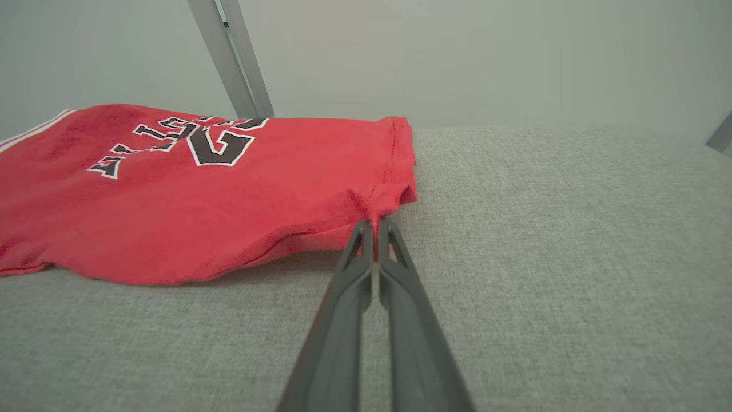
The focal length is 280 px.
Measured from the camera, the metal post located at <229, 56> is 492 millimeters away.
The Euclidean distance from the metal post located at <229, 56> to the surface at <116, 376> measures 524 millimeters.
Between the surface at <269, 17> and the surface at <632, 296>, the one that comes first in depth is the surface at <632, 296>.
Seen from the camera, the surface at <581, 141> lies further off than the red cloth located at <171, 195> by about 59 millimeters.
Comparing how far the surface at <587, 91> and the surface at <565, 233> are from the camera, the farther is the surface at <587, 91>.
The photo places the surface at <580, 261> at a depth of 141 millimeters.
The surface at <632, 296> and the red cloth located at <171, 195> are 249 millimeters apart.
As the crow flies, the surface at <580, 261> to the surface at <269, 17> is 522 millimeters.
